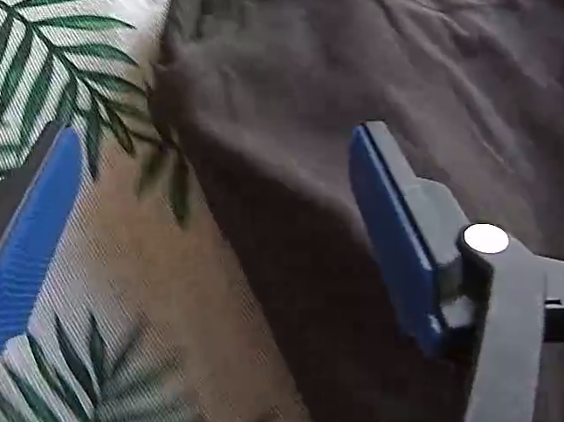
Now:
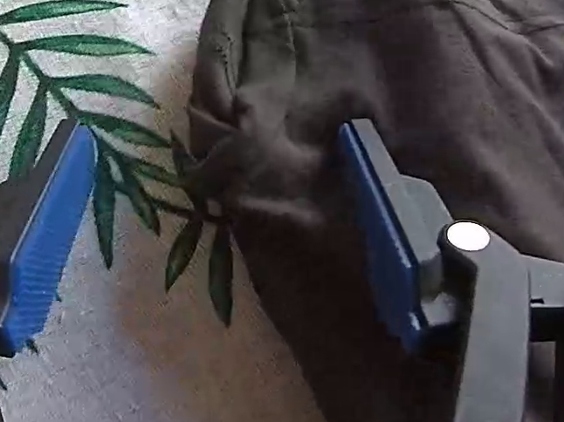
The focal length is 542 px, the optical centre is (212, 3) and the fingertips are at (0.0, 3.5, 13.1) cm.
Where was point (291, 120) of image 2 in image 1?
[234, 69]
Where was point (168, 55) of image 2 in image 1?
[145, 28]
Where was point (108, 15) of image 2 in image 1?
[102, 0]
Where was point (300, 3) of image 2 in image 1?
out of view
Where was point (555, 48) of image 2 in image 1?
[471, 23]
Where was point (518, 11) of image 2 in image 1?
out of view
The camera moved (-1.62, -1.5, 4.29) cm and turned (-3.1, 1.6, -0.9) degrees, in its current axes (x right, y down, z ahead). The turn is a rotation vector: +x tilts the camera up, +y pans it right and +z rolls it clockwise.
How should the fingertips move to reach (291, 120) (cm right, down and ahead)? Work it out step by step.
Match in image 1: (234, 69)
Lens distortion: small
Corrected for the turn = (234, 69) rotated by (3.1, -1.6, 0.9) degrees = (218, 40)
Disparity in y = 40 − 120 = -80 px
Pixels from centre = 40 − 3 = 37 px
Depth = (focal length × move down − pixels from centre × move ahead) ÷ disparity = (542 × (-1.5) − 37 × 4.29) ÷ (-80) = (-813 − 158.73) ÷ (-80) = -971.73 ÷ (-80) = 12.1 cm
Right of the camera = (x − centre x) × depth ÷ focal length = (291 − 212) × 12.1 ÷ 542 = 1.8 cm
Down from the camera = (y − centre y) × depth ÷ focal length = (120 − 3) × 12.1 ÷ 542 = 2.6 cm
From the fingertips = (right, down, depth) − fingertips = (1.8, 2.6, 12.1) − (0.0, 3.5, 13.1) = (1.8, -0.9, -1.0) cm
Would the fingertips close on that exact spot? yes
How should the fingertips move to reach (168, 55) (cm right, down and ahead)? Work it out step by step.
Match in image 1: (145, 28)
Lens distortion: small
Corrected for the turn = (145, 28) rotated by (3.1, -1.6, 0.9) degrees = (129, -2)
Disparity in y = -2 − 55 = -57 px
Pixels from centre = -2 − 3 = -5 px
Depth = (focal length × move down − pixels from centre × move ahead) ÷ disparity = (542 × (-1.5) − (-5) × 4.29) ÷ (-57) = (-813 − (-21.45)) ÷ (-57) = -791.55 ÷ (-57) = 13.9 cm
Right of the camera = (x − centre x) × depth ÷ focal length = (168 − 212) × 13.9 ÷ 542 = -1.1 cm
Down from the camera = (y − centre y) × depth ÷ focal length = (55 − 3) × 13.9 ÷ 542 = 1.3 cm
From the fingertips = (right, down, depth) − fingertips = (-1.1, 1.3, 13.9) − (0.0, 3.5, 13.1) = (-1.1, -2.2, 0.8) cm
Would the fingertips close on that exact spot? no
